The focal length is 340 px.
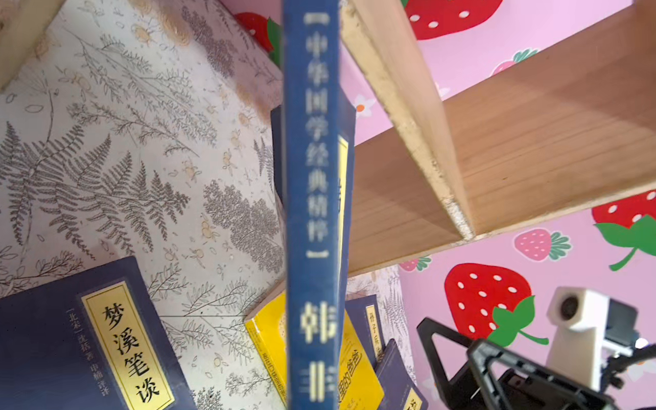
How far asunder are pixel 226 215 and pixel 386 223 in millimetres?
211

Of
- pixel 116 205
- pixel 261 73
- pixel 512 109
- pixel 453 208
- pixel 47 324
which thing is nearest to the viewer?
pixel 47 324

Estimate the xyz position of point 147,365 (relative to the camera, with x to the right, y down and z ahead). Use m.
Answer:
(-0.132, 0.109, 0.231)

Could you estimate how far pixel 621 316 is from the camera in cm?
26.4

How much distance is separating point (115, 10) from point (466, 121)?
0.407 m

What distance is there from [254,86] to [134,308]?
0.356 m

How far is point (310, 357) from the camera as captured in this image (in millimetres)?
51

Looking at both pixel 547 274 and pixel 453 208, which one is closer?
pixel 453 208

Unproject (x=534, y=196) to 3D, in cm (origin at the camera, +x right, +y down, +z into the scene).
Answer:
(21.8, -0.6, 38.2)

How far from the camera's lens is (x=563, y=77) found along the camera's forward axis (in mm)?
426

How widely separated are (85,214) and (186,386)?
0.144m

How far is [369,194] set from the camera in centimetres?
50.5

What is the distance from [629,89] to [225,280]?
0.446 m

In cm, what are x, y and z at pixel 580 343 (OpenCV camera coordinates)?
(19.3, 10.0, 26.2)

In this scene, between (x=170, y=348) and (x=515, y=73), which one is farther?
(x=515, y=73)

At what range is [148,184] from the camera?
0.989 ft

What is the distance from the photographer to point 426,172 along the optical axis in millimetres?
306

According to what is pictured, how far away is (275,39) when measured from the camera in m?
0.593

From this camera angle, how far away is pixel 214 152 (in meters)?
0.391

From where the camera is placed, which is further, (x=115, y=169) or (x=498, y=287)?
(x=498, y=287)

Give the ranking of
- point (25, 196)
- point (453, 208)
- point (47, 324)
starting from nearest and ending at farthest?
1. point (47, 324)
2. point (25, 196)
3. point (453, 208)

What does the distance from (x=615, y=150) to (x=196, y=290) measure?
422 mm

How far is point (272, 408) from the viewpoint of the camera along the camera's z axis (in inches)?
13.12
